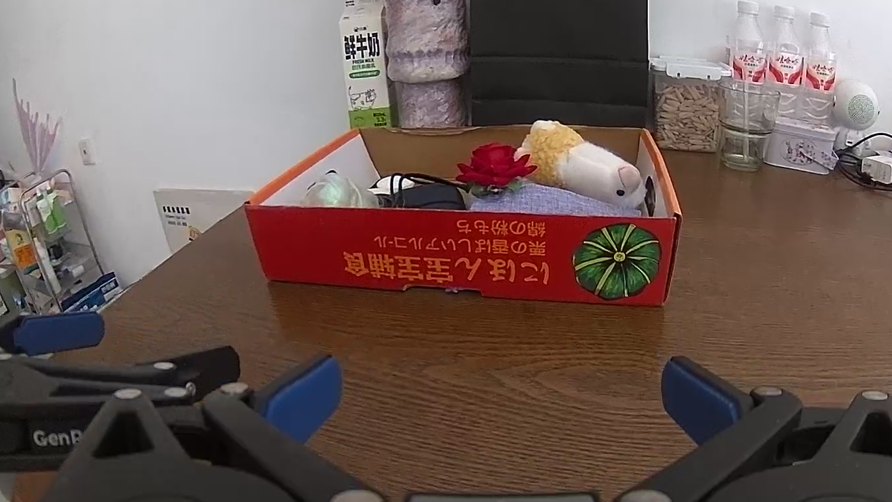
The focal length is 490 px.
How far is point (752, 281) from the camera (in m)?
0.36
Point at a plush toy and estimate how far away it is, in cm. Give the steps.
Position in the image: (570, 163)
Edges: (522, 143), (644, 184)
Apparent size = √((644 − 522)² + (184 − 143)²) = 129 px
Real size ≈ 11.3 cm
Depth = focal length × real size ÷ apparent size = 490 × 11.3 ÷ 129 = 42.9 cm
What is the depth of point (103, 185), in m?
1.20
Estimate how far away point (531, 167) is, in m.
0.41
